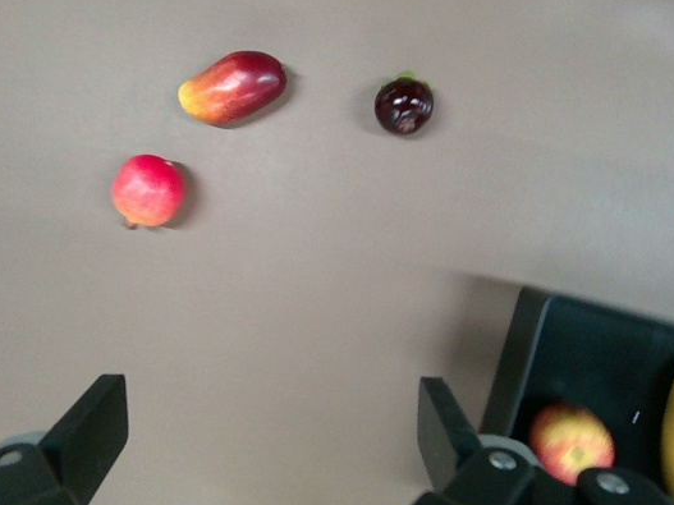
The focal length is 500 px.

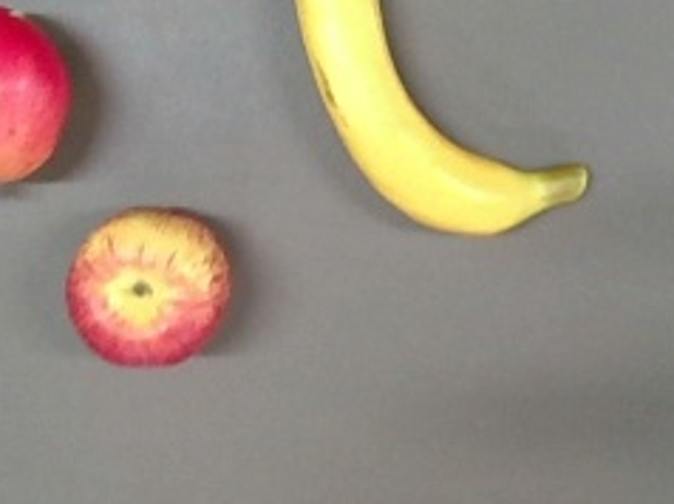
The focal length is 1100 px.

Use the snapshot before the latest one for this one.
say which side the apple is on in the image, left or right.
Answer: Right.
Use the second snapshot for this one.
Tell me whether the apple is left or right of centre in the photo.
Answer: Left.
